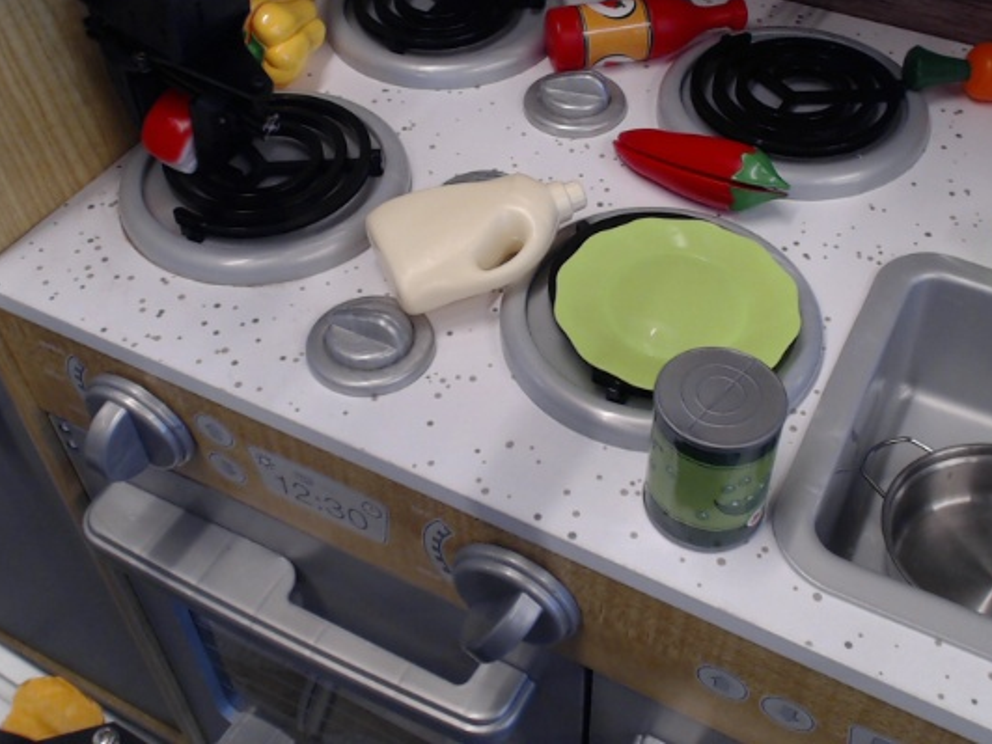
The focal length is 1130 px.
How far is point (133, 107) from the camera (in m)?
0.517
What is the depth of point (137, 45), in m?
0.471
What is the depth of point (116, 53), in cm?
49.0
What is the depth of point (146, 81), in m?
0.515
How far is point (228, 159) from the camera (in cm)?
52.2
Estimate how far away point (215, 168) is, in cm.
50.9
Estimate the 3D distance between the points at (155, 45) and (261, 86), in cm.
4.5
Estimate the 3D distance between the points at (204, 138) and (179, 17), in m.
0.059
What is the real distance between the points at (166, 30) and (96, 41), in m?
0.056
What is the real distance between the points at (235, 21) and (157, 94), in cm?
6.8
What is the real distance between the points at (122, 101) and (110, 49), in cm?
2.9
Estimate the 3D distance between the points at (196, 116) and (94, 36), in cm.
5.9
